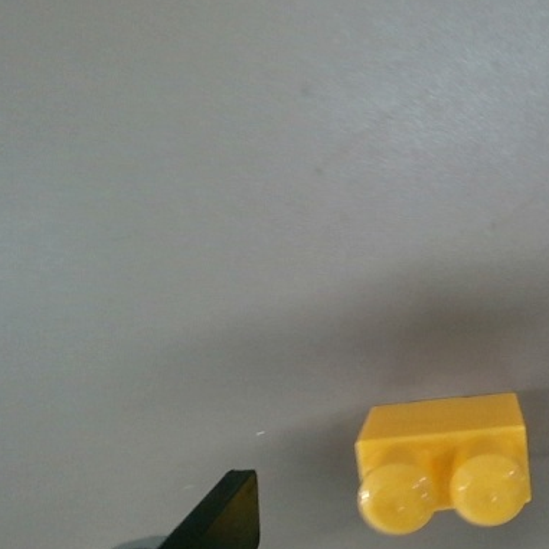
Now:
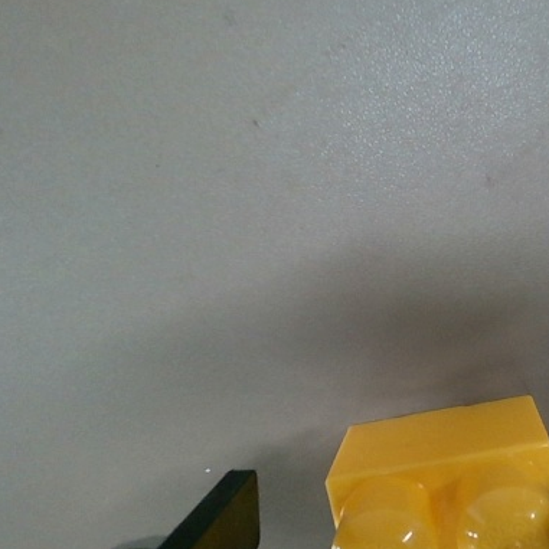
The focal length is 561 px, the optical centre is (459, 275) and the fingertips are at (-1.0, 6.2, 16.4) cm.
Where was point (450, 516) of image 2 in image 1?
[447, 474]
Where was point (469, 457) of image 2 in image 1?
[463, 433]
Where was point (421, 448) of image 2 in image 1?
[428, 425]
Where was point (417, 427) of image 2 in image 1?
[425, 410]
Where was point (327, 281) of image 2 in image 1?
[363, 295]
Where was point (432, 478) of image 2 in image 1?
[434, 446]
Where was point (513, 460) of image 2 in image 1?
[496, 437]
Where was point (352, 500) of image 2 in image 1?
[374, 459]
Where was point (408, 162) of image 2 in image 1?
[432, 207]
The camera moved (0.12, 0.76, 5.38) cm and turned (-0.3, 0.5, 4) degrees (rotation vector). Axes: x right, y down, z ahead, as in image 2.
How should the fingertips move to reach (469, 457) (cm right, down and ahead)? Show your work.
Match in image 1: (463, 433)
Lens distortion: small
Without the rotation = (463, 433) rotated by (0.3, -0.5, -4) degrees = (469, 429)
Parallax in y = 429 - 457 = -28 px
Pixels from centre = 429 - 275 = 154 px
Depth = (focal length · move down - pixels from centre · move ahead) / parallax = (561 · 0.76 - 154 · 5.38) / (-28) = (426.36 - 828.52) / (-28) = -402.16 / (-28) = 14.4 cm
Right of the camera = (x - centre x) · depth / focal length = (469 - 459) · 14.4 / 561 = 0.3 cm
Down from the camera = (y - centre y) · depth / focal length = (457 - 275) · 14.4 / 561 = 4.7 cm
From the fingertips = (right, down, depth) - fingertips = (0.3, 4.7, 14.4) - (-1.0, 6.2, 16.4) = (1.3, -1.5, -2.0) cm
Between the fingers? maybe
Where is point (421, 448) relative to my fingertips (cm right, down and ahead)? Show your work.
Match in image 1: (428, 425)
Lens distortion: small
Without the rotation = (428, 425) rotated by (0.3, -0.5, -4) degrees = (434, 424)
Parallax in y = 424 - 448 = -24 px
Pixels from centre = 424 - 275 = 149 px
Depth = (focal length · move down - pixels from centre · move ahead) / parallax = (561 · 0.76 - 149 · 5.38) / (-24) = (426.36 - 801.62) / (-24) = -375.26 / (-24) = 15.6 cm
Right of the camera = (x - centre x) · depth / focal length = (421 - 459) · 15.6 / 561 = -1.1 cm
Down from the camera = (y - centre y) · depth / focal length = (448 - 275) · 15.6 / 561 = 4.8 cm
From the fingertips = (right, down, depth) - fingertips = (-1.1, 4.8, 15.6) - (-1.0, 6.2, 16.4) = (-0.1, -1.4, -0.8) cm
Between the fingers? maybe
